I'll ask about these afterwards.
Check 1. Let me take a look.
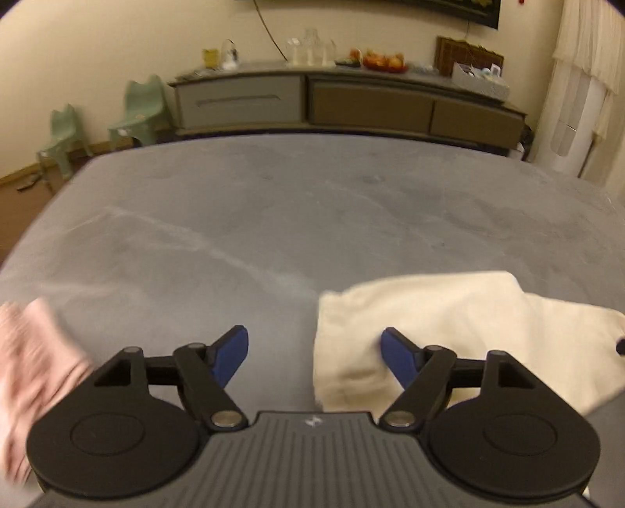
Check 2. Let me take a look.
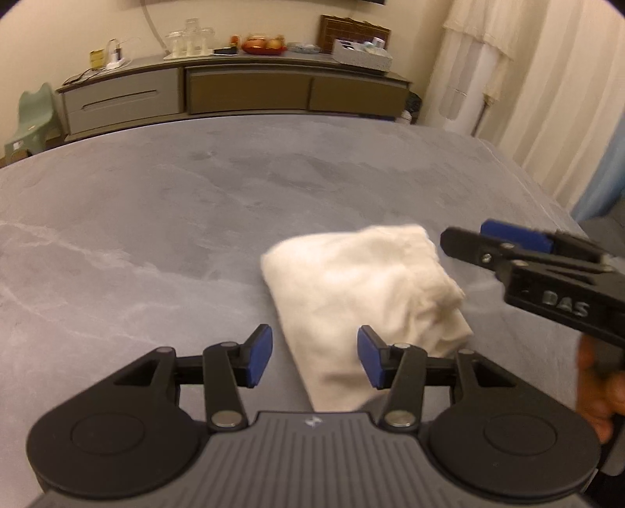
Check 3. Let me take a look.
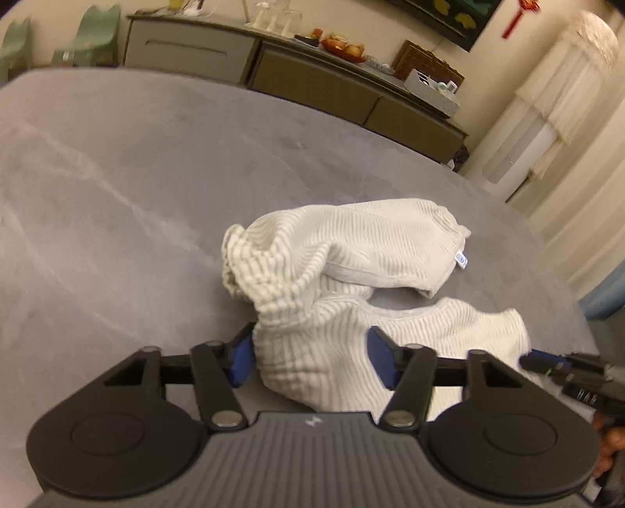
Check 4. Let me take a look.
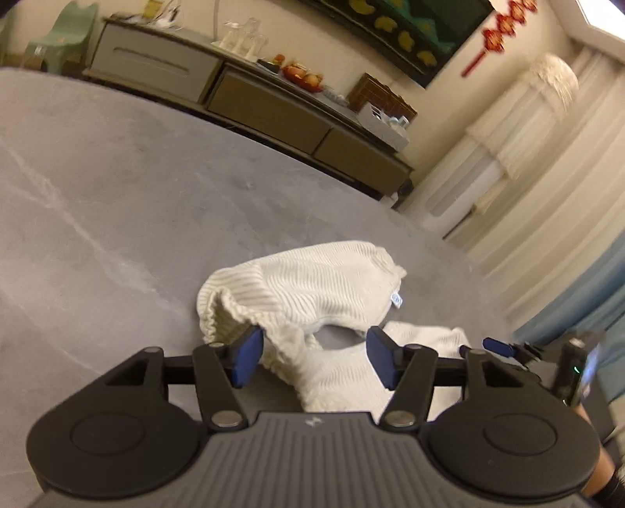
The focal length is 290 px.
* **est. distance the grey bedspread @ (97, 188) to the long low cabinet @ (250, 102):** 112.0 cm
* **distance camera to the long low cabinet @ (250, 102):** 109.7 cm
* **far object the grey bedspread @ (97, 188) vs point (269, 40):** point (269, 40)
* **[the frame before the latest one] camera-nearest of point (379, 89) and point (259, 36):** point (259, 36)
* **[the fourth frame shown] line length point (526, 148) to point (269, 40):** 157.7 cm
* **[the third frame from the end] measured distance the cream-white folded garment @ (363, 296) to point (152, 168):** 30.9 cm
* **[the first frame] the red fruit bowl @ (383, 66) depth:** 107.0 cm
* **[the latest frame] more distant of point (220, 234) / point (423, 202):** point (423, 202)
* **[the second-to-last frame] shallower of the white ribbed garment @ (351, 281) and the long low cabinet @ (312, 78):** the white ribbed garment
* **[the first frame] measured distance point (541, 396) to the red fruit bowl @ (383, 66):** 141.3 cm
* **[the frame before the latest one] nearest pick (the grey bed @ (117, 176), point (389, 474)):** point (389, 474)
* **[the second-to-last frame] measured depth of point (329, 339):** 15.6 cm
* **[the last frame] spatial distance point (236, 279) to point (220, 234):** 7.6 cm
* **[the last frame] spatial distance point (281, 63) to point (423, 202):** 122.2 cm
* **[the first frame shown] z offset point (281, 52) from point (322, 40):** 18.2 cm
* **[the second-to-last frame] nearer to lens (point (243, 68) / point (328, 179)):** point (328, 179)
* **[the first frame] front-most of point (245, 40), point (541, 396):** point (541, 396)
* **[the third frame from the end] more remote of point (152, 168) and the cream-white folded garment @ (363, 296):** point (152, 168)
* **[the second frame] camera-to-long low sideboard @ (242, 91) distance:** 110.3 cm
